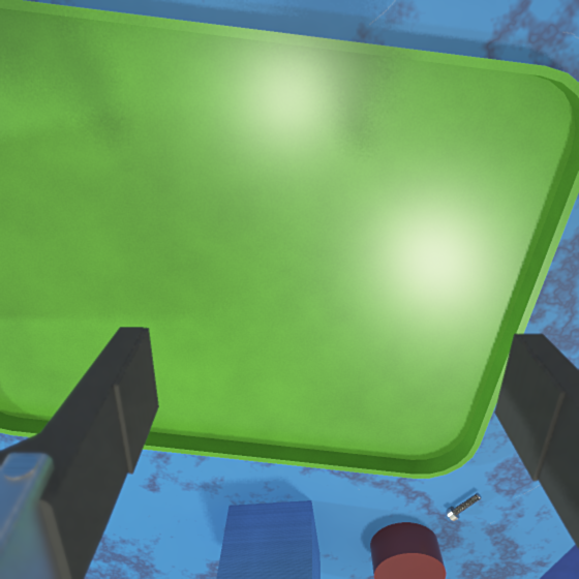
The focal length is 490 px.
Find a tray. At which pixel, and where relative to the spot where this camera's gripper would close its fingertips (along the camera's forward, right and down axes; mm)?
(274,232), offset (97, -17, -46)

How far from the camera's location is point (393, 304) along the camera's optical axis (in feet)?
0.77

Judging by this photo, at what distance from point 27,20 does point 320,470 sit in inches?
10.33

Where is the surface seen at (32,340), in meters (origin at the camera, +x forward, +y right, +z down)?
(0.250, -0.132, 0.026)

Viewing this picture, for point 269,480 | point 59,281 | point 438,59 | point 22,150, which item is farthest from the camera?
point 269,480

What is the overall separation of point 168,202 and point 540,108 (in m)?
0.16

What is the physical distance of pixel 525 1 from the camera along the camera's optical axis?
7.01 inches

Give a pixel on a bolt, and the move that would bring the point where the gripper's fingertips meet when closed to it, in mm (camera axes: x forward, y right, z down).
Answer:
(462,507), offset (170, 94, 110)

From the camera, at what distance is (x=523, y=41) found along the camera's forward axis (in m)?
0.18

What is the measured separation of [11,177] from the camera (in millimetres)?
211

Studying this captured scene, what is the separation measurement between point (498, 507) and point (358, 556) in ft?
0.32

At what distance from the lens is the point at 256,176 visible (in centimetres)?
20.8

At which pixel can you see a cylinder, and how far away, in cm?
[406,552], 28.9 cm

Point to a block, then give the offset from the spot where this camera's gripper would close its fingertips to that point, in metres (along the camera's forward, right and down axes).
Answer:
(270, 542), offset (0.157, -0.021, 0.125)

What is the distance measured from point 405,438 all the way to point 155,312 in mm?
153

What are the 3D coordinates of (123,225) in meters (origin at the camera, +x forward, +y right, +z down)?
(0.220, -0.075, -0.029)

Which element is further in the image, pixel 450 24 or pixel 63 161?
pixel 63 161

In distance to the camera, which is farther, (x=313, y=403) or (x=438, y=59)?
(x=313, y=403)

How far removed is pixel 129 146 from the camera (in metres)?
0.20

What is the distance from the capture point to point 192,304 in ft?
0.78

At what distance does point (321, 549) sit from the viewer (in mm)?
322
